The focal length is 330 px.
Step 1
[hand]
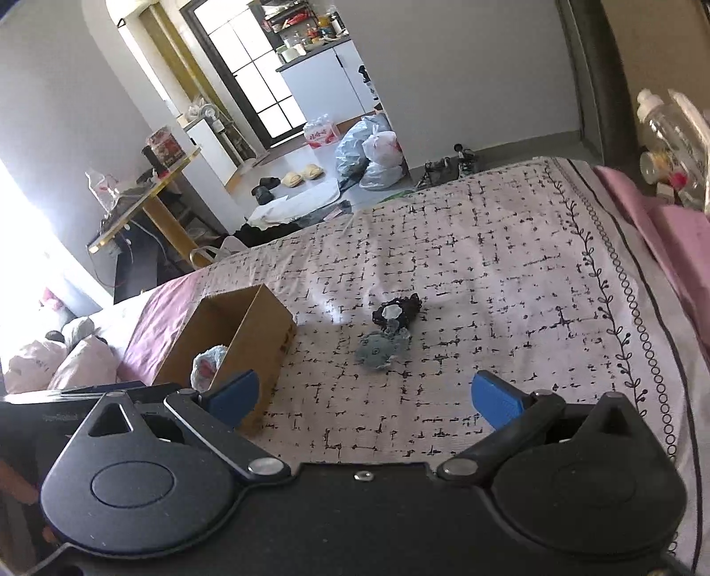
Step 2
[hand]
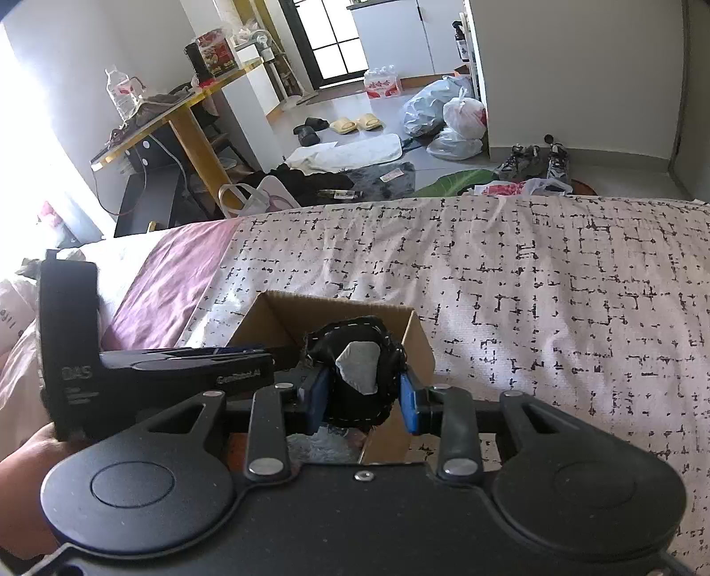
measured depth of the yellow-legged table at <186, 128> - 0.74 m.
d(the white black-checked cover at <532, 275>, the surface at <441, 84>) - 1.32 m.
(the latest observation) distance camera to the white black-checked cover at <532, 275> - 0.33 m.
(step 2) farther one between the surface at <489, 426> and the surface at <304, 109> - The surface at <304, 109>.
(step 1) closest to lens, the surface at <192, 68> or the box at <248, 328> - The box at <248, 328>.
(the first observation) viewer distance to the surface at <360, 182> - 1.66 m.
